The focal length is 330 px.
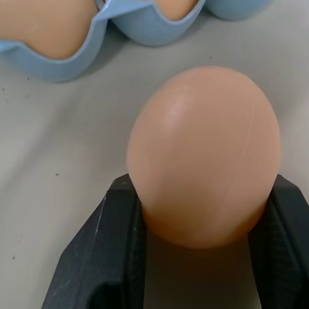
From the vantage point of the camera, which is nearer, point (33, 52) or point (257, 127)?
point (257, 127)

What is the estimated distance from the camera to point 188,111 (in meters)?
0.071

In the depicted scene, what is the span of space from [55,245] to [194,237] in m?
0.045

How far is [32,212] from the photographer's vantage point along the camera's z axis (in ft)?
0.338

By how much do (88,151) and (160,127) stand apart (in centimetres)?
5.0

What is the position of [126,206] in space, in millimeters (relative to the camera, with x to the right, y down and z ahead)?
(-6, 11, 69)

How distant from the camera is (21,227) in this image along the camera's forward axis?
0.328ft

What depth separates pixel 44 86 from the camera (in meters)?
0.139

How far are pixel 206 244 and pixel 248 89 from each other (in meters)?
0.036

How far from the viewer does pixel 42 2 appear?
10.7cm

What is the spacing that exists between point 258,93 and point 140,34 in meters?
0.068

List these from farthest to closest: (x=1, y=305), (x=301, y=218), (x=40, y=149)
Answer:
(x=40, y=149) > (x=1, y=305) > (x=301, y=218)

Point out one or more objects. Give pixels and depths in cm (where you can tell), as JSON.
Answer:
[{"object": "egg", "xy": [203, 155], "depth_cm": 6.8}, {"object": "carton", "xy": [124, 25]}]

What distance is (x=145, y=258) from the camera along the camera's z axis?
0.083 m

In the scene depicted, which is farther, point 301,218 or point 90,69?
point 90,69

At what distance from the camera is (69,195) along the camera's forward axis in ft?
0.346

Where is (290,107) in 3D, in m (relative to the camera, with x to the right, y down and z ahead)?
(0.052, -0.018, 0.122)

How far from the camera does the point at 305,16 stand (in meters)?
0.158
